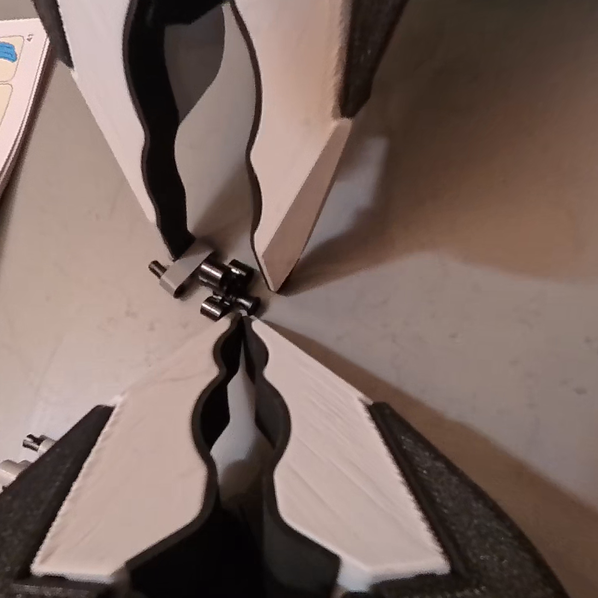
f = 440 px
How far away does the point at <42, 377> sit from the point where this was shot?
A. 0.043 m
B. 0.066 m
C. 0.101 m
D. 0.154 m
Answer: D
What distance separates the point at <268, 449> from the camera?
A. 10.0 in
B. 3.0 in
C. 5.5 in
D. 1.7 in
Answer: C
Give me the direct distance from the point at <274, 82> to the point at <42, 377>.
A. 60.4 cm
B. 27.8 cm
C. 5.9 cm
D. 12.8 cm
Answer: D
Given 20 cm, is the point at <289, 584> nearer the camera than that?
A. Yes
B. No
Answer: A
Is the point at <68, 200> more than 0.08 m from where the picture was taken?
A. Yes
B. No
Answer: A
